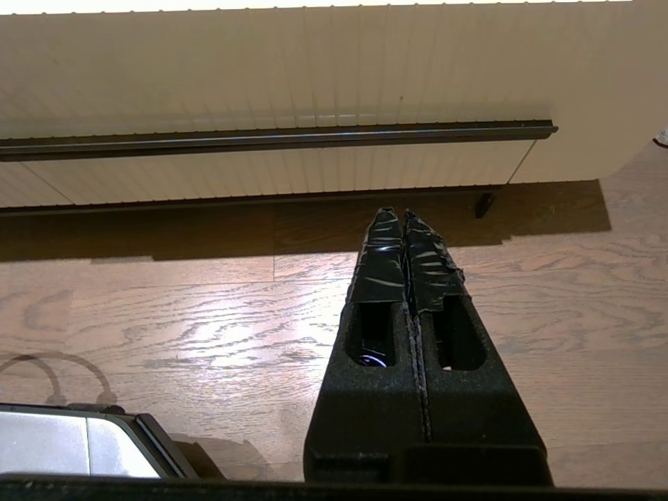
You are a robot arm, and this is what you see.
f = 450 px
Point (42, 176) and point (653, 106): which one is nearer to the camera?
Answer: point (653, 106)
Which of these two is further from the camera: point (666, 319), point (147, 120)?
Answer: point (666, 319)
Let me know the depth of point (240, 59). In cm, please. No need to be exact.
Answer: 38
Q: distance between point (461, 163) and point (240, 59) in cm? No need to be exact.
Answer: 30
